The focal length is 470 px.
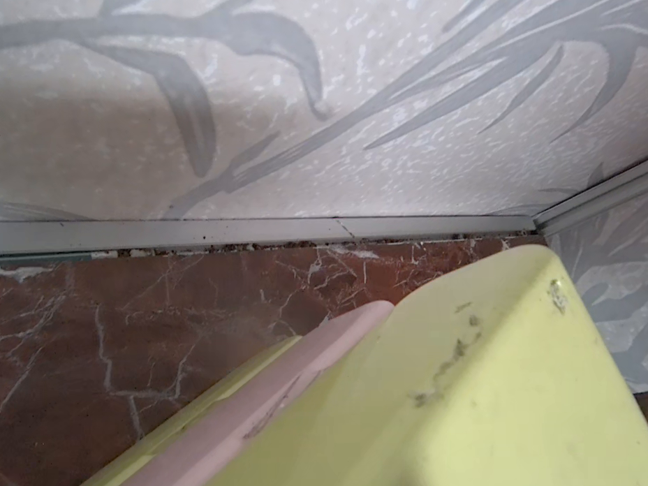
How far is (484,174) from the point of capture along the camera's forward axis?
0.545m

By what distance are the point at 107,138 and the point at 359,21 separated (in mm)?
154

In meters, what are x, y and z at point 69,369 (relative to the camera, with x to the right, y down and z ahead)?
(-0.158, 0.074, 0.270)

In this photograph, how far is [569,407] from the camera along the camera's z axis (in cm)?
15.5

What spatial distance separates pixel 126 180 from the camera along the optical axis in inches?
12.21

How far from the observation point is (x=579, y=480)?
0.143 m

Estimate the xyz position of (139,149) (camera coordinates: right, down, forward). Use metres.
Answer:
(-0.117, -0.055, 0.286)

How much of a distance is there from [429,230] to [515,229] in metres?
0.199

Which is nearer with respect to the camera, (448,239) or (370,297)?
(370,297)

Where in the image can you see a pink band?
(231,433)

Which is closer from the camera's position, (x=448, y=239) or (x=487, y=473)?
(x=487, y=473)

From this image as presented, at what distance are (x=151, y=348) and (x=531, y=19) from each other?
12.32 inches

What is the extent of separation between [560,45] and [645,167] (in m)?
0.410

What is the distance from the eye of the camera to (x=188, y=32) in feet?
0.729

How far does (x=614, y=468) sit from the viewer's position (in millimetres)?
158

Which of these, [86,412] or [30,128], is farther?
[86,412]

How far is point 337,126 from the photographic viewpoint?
1.133 ft

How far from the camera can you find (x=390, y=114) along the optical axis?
35.6 centimetres
